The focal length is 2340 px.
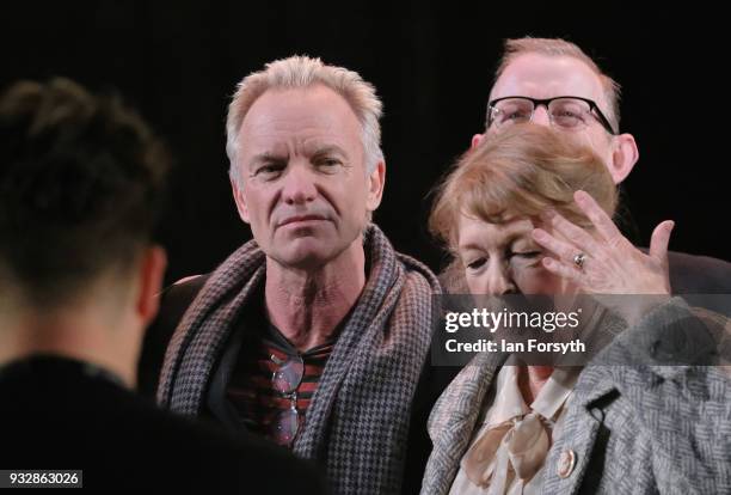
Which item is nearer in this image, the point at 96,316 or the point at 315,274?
the point at 96,316

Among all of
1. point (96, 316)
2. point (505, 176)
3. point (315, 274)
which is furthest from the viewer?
point (315, 274)

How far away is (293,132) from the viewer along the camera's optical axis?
5074mm

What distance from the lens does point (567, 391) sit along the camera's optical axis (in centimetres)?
430

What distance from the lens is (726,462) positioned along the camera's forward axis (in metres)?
3.74

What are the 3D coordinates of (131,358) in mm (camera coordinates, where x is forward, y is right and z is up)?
(2941, -294, -139)

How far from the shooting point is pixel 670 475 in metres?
3.75

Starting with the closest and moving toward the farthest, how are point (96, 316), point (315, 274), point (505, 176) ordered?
point (96, 316)
point (505, 176)
point (315, 274)

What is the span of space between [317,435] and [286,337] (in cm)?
46

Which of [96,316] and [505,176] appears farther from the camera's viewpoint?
[505,176]

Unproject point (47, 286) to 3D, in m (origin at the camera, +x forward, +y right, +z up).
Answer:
(2.90, -0.39, -0.05)

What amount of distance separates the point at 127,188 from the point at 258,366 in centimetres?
216

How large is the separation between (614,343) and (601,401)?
4.1 inches

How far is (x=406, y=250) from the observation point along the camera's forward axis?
561cm

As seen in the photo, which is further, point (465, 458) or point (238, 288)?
point (238, 288)

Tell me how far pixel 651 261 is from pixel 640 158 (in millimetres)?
1574

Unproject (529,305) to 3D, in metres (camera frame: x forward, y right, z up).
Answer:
(4.49, 0.32, -0.11)

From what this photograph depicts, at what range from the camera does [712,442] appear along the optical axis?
12.4 ft

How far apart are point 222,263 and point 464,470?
1199 millimetres

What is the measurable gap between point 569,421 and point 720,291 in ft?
3.43

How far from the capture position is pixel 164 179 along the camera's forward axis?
119 inches

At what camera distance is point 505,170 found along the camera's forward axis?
14.4 feet

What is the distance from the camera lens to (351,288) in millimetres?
5207
